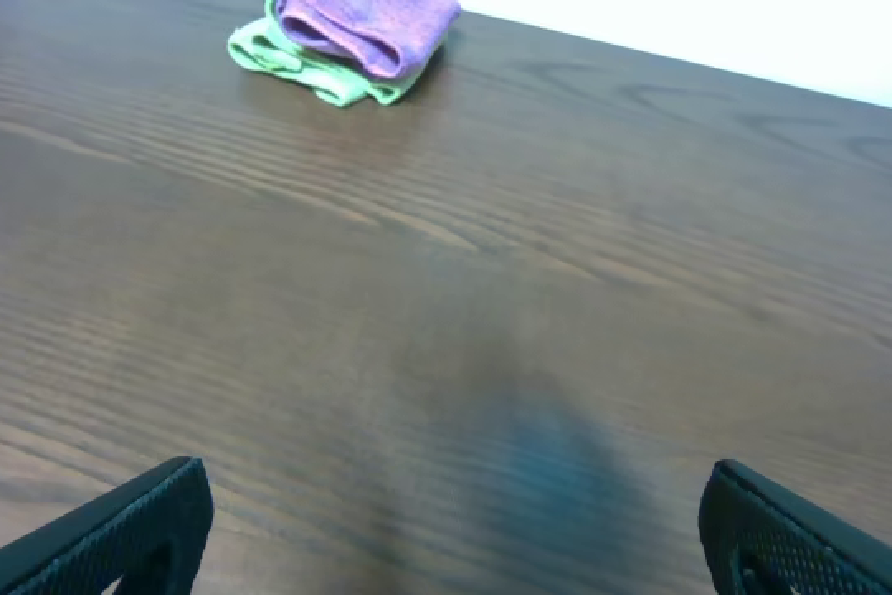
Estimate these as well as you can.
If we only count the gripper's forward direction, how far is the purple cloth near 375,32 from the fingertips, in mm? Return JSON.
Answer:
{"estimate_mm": 340}
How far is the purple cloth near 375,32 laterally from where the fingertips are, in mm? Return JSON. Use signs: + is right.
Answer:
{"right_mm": -52}
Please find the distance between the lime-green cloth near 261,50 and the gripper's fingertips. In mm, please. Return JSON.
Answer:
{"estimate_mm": 398}
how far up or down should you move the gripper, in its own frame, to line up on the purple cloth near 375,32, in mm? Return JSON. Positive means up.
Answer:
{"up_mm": 75}
